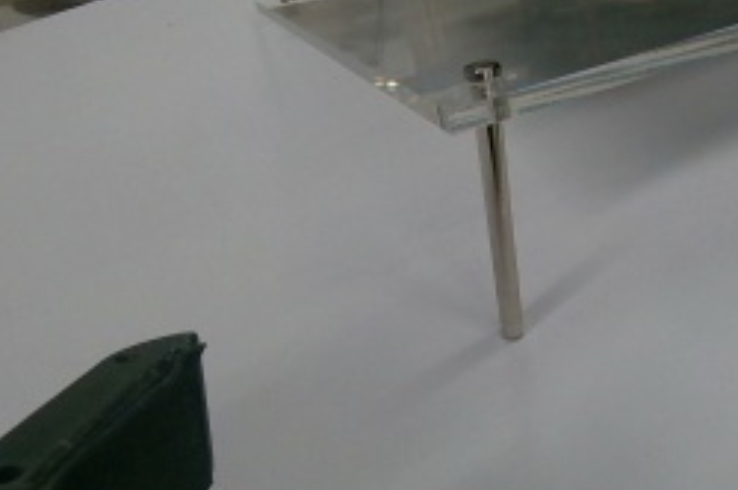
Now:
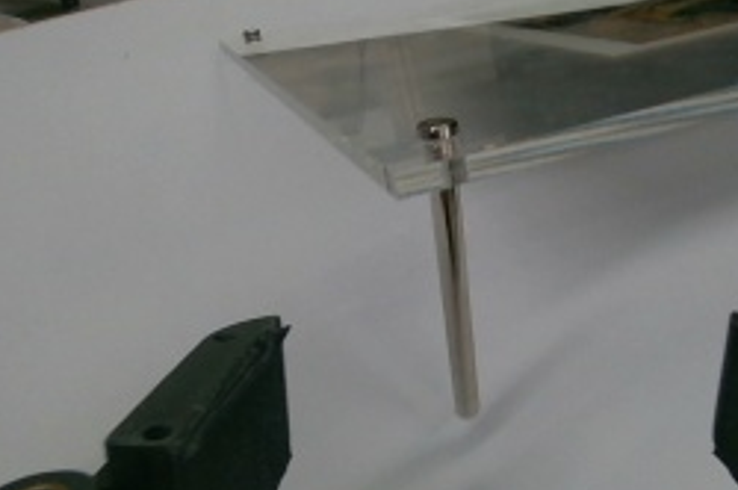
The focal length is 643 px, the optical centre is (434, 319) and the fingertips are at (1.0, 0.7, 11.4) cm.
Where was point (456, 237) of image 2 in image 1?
[499, 167]
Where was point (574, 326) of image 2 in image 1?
[611, 239]
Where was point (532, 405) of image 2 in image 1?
[573, 316]
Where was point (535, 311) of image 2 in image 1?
[574, 228]
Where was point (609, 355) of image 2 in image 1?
[647, 265]
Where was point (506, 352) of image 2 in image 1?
[546, 261]
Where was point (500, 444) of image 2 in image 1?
[542, 353]
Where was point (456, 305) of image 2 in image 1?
[500, 232]
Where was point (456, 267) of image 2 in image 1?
[499, 195]
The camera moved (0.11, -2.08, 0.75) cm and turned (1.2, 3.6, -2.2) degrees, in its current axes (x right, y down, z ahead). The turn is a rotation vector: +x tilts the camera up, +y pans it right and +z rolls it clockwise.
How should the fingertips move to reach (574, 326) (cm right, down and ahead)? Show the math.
Same point in image 1: (611, 239)
Lens distortion: small
With the camera's turn undone = (611, 239) rotated by (-1.2, -3.6, 2.2) degrees = (570, 260)
Parallax in y = 260 - 326 = -66 px
Pixels from centre = 260 - 319 = -59 px
Depth = (focal length * move down - pixels from centre * move ahead) / parallax = (643 * (-2.08) - (-59) * 0.75) / (-66) = (-1337.44 - (-44.25)) / (-66) = -1293.19 / (-66) = 19.6 cm
Right of the camera = (x - centre x) * depth / focal length = (574 - 434) * 19.6 / 643 = 4.3 cm
Down from the camera = (y - centre y) * depth / focal length = (326 - 319) * 19.6 / 643 = 0.2 cm
Offset = (right, down, depth) - fingertips = (4.3, 0.2, 19.6) - (1.0, 0.7, 11.4) = (3.3, -0.5, 8.2) cm
Would closing now pinch that exact spot? no
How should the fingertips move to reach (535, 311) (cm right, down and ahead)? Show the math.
Same point in image 1: (574, 228)
Lens distortion: small
With the camera's turn undone = (574, 228) rotated by (-1.2, -3.6, 2.2) degrees = (535, 247)
Parallax in y = 247 - 311 = -64 px
Pixels from centre = 247 - 319 = -72 px
Depth = (focal length * move down - pixels from centre * move ahead) / parallax = (643 * (-2.08) - (-72) * 0.75) / (-64) = (-1337.44 - (-54)) / (-64) = -1283.44 / (-64) = 20.1 cm
Right of the camera = (x - centre x) * depth / focal length = (535 - 434) * 20.1 / 643 = 3.2 cm
Down from the camera = (y - centre y) * depth / focal length = (311 - 319) * 20.1 / 643 = -0.3 cm
Offset = (right, down, depth) - fingertips = (3.2, -0.3, 20.1) - (1.0, 0.7, 11.4) = (2.2, -1.0, 8.7) cm
Would closing now pinch that exact spot? no
